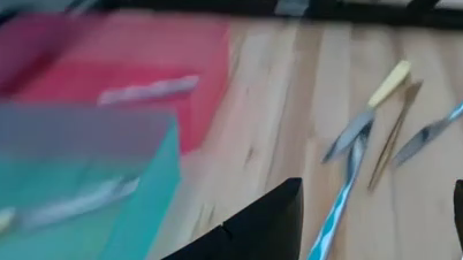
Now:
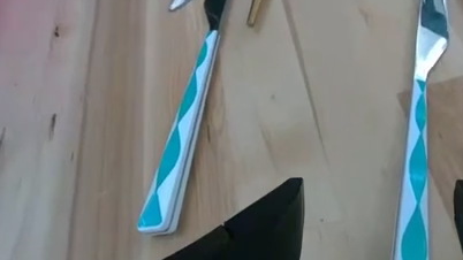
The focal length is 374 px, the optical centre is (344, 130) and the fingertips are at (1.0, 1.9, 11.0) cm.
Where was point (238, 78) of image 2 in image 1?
[357, 223]
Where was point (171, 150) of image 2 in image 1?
[314, 255]
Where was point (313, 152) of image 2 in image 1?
out of view
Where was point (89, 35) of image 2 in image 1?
[269, 162]
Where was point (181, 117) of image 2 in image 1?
[322, 237]
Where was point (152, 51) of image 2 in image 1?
[307, 186]
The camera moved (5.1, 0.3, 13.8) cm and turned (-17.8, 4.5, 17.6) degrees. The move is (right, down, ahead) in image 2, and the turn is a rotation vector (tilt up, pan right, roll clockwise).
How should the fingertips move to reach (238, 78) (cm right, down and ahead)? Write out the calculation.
In image 1: (357, 223)
Lens distortion: small
Corrected for the turn = (357, 223) rotated by (17.8, -4.5, -17.6) degrees = (337, 103)
Disparity in x = 337 - 238 = 99 px
Pixels from centre = 337 - 344 = -7 px
Depth = (focal length × move right - pixels from centre × move ahead) / disparity = (374 × 5.1 - (-7) × 13.8) / 99 = (1907.4 - (-96.6)) / 99 = 2004 / 99 = 20.2 cm
Right of the camera = (x - centre x) × depth / focal length = (238 - 344) × 20.2 / 374 = -5.7 cm
Down from the camera = (y - centre y) × depth / focal length = (78 - 130) × 20.2 / 374 = -2.8 cm
From the fingertips = (right, down, depth) - fingertips = (-5.7, -2.8, 20.2) - (1.0, 1.9, 11.0) = (-6.7, -4.7, 9.2) cm
Between the fingers? no
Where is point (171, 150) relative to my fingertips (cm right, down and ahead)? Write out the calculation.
In image 1: (314, 255)
Lens distortion: small
Corrected for the turn = (314, 255) rotated by (17.8, -4.5, -17.6) degrees = (307, 144)
Disparity in x = 307 - 171 = 136 px
Pixels from centre = 307 - 344 = -37 px
Depth = (focal length × move right - pixels from centre × move ahead) / disparity = (374 × 5.1 - (-37) × 13.8) / 136 = (1907.4 - (-510.6)) / 136 = 2418 / 136 = 17.8 cm
Right of the camera = (x - centre x) × depth / focal length = (171 - 344) × 17.8 / 374 = -8.2 cm
Down from the camera = (y - centre y) × depth / focal length = (150 - 130) × 17.8 / 374 = 1.0 cm
From the fingertips = (right, down, depth) - fingertips = (-8.2, 1.0, 17.8) - (1.0, 1.9, 11.0) = (-9.2, -0.9, 6.8) cm
Between the fingers? no
